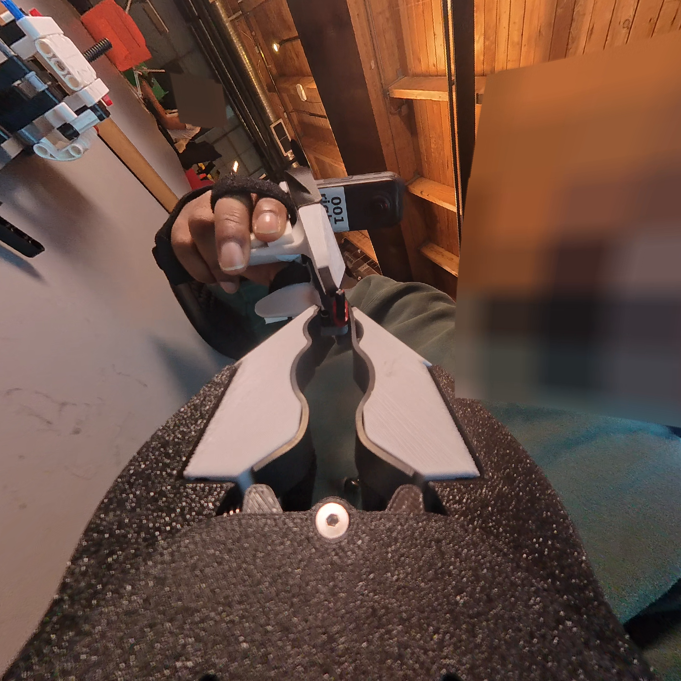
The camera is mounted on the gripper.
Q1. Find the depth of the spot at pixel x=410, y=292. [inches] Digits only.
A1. 16.7

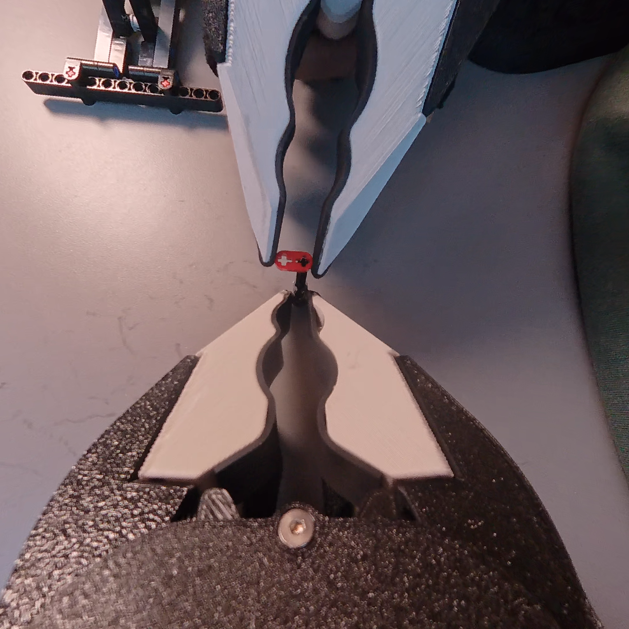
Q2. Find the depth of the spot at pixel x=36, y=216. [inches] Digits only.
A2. 6.2

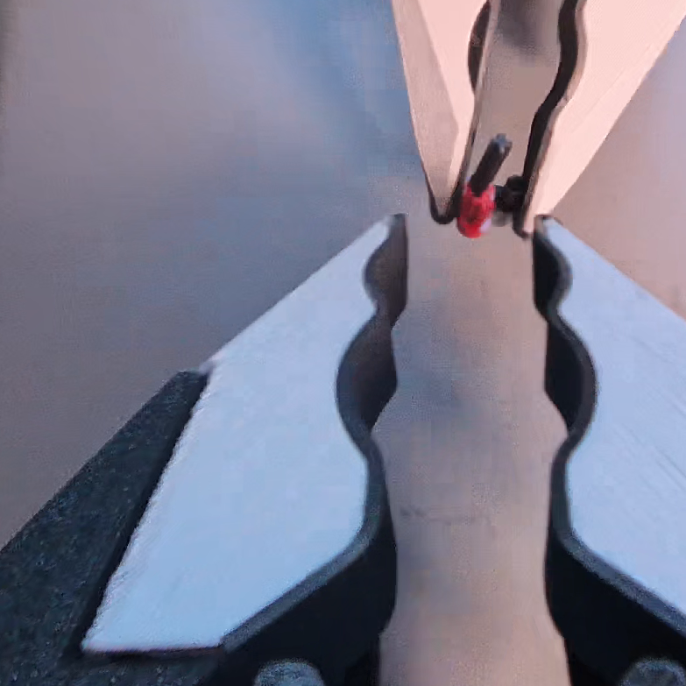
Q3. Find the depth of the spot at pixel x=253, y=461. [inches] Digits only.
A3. 3.4

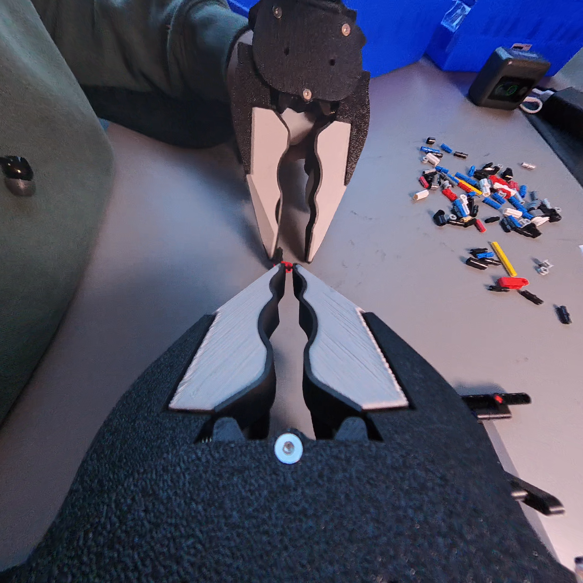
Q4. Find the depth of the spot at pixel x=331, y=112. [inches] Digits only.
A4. 7.0

